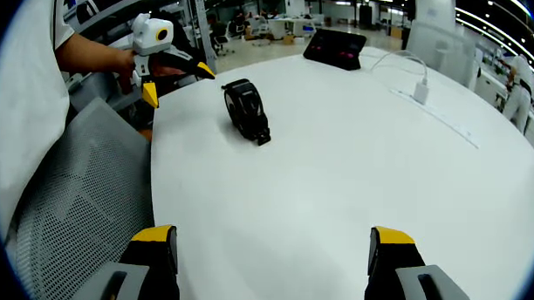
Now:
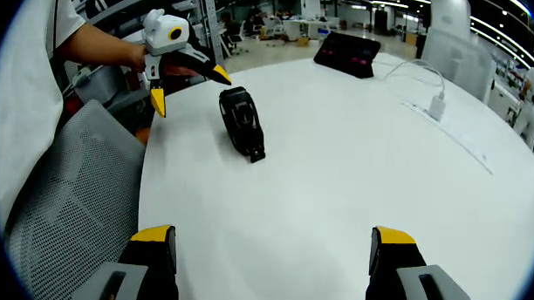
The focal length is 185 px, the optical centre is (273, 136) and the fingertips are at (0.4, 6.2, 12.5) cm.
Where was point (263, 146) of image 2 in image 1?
[268, 130]
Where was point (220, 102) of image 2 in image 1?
[225, 93]
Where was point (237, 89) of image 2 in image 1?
[241, 81]
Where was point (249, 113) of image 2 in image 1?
[255, 101]
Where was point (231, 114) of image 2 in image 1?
[238, 102]
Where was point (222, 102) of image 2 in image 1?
[228, 93]
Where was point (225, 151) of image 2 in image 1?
[230, 139]
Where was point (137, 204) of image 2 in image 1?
[147, 199]
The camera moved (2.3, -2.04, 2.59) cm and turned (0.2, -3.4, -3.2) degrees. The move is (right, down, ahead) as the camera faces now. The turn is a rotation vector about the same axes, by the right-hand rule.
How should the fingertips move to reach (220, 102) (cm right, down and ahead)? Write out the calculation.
Match in image 1: (225, 93)
Lens distortion: small
Without the rotation = (225, 93) rotated by (-0.2, 3.4, 3.2) degrees = (239, 92)
Parallax in x = 239 - 220 = 19 px
Pixels from centre = 239 - 273 = -34 px
Depth = (focal length * move right - pixels from centre * move ahead) / parallax = (185 * 2.3 - (-34) * 2.59) / 19 = (425.5 - (-88.06)) / 19 = 513.56 / 19 = 27.0 cm
Right of the camera: about -8.0 cm
Down from the camera: about -5.2 cm
From the fingertips = (right, down, depth) - fingertips = (-8.0, -5.2, 27.0) - (0.4, 6.2, 12.5) = (-8.4, -11.4, 14.5) cm
Between the fingers? no
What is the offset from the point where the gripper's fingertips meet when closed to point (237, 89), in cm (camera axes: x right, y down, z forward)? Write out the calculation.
Match in image 1: (241, 81)
Lens distortion: small
Without the rotation = (241, 81) rotated by (-0.2, 3.4, 3.2) degrees = (255, 81)
Parallax in x = 255 - 237 = 18 px
Pixels from centre = 255 - 273 = -18 px
Depth = (focal length * move right - pixels from centre * move ahead) / parallax = (185 * 2.3 - (-18) * 2.59) / 18 = (425.5 - (-46.62)) / 18 = 472.12 / 18 = 26.2 cm
Right of the camera: about -5.2 cm
Down from the camera: about -7.0 cm
From the fingertips = (right, down, depth) - fingertips = (-5.2, -7.0, 26.2) - (0.4, 6.2, 12.5) = (-5.6, -13.2, 13.7) cm
Between the fingers? no
